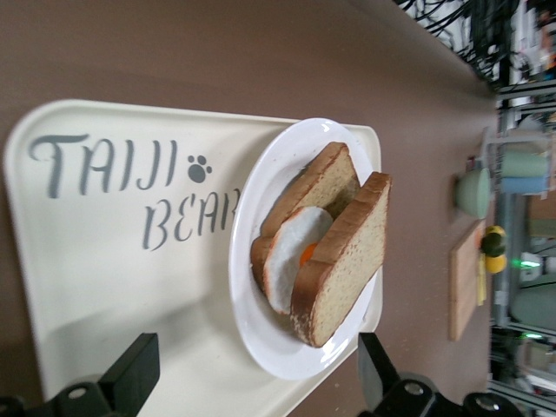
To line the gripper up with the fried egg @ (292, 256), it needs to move 1.9cm to the right.
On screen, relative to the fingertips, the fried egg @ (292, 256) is higher.
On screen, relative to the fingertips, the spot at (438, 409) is lower.
